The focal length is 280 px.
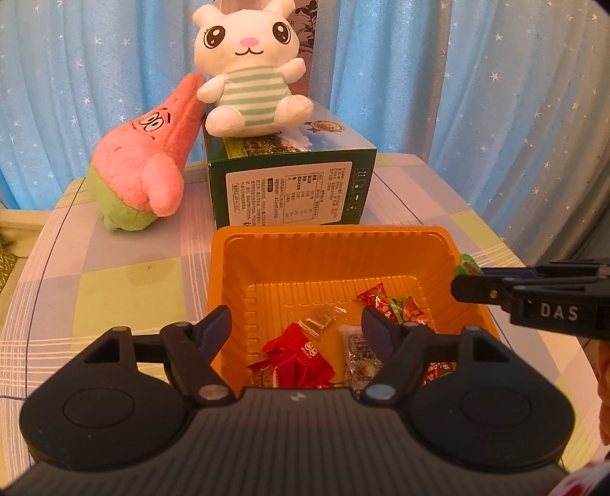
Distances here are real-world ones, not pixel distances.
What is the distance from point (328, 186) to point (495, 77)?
60.9 centimetres

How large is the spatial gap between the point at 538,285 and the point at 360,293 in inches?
8.90

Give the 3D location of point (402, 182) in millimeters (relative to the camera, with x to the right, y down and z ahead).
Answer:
(204, -115, 525)

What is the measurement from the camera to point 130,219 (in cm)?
33.0

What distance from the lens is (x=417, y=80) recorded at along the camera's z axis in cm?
52.4

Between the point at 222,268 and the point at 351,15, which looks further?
the point at 351,15

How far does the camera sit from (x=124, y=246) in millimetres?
342

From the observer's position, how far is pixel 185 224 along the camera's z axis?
1.260ft

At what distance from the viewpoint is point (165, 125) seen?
344 mm

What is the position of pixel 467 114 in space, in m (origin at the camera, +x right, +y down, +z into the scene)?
(0.460, -0.343, 0.615)

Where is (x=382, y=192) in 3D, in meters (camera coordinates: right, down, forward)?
(0.152, -0.088, 0.493)

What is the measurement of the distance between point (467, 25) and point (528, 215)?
752mm

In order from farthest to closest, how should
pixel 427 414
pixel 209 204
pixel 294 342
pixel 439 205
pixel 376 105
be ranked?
pixel 376 105, pixel 439 205, pixel 209 204, pixel 294 342, pixel 427 414

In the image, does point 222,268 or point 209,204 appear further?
point 209,204

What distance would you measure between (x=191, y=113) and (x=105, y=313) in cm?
28.7

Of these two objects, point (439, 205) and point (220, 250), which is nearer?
point (220, 250)

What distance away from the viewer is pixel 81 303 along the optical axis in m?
0.268

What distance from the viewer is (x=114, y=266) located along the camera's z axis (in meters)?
0.316

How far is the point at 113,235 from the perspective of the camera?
1.159 ft

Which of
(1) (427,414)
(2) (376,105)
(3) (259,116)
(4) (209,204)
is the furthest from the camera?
(2) (376,105)

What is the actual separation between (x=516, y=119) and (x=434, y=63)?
1.157 feet

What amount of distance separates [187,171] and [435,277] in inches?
17.29

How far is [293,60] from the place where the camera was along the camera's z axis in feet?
0.894
